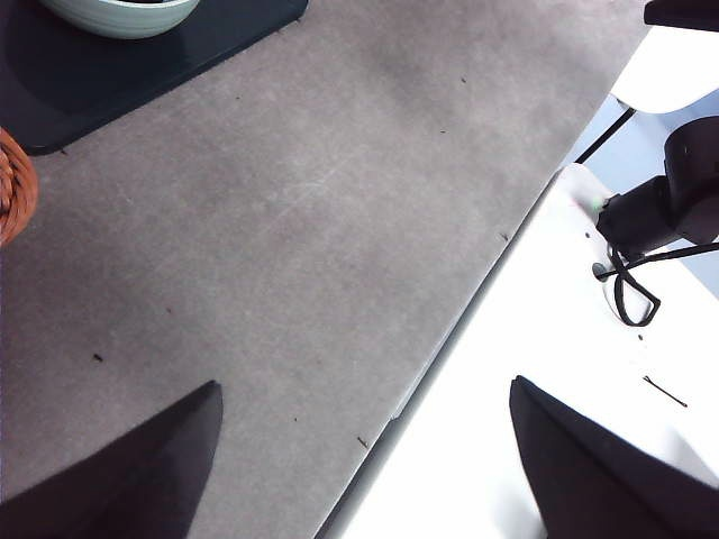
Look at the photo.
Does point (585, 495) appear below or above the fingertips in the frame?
below
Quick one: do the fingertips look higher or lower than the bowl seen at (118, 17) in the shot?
lower
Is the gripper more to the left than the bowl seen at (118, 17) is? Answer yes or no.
no
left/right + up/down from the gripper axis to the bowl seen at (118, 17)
left: 14.4cm, up: 10.4cm
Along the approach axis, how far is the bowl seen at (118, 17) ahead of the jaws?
22.2cm
